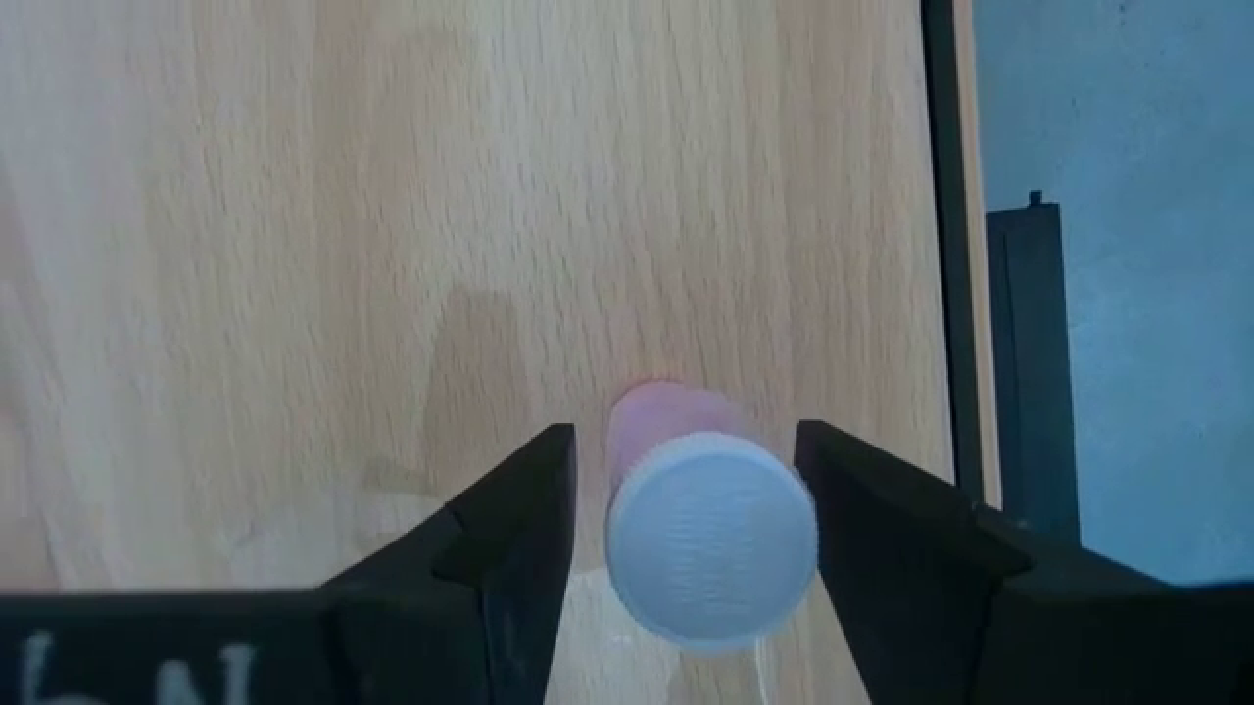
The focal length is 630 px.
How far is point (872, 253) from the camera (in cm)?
13.6
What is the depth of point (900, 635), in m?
0.074
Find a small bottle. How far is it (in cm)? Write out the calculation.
Location: (712, 527)
Edges: (608, 517), (814, 517)
Span in the image = 814 - 608 = 206 px
True span ≈ 2.4 cm
Distance from the camera = focal length · true span / span in the image = 630 · 2.4 / 206 = 7.3 cm
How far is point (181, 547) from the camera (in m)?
0.135
